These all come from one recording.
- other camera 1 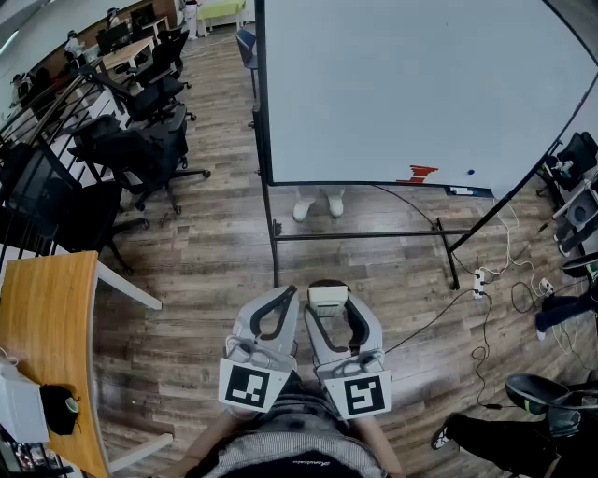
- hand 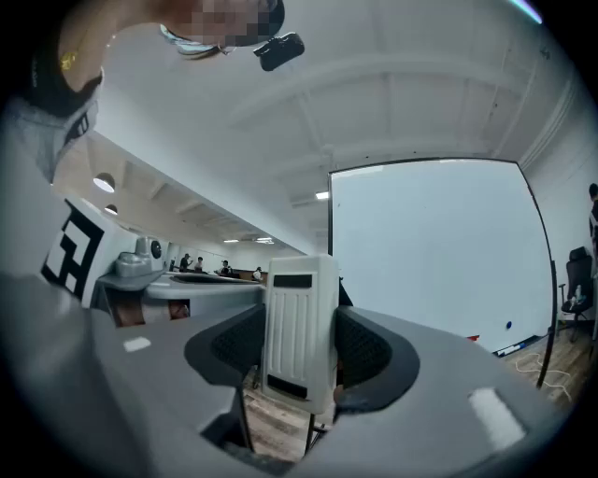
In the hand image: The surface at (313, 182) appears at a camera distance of 3.42 m.
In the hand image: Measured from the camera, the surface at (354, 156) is 2.56 m away.
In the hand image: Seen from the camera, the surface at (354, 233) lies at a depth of 0.57 m.
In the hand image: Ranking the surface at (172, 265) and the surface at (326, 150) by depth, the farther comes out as the surface at (172, 265).
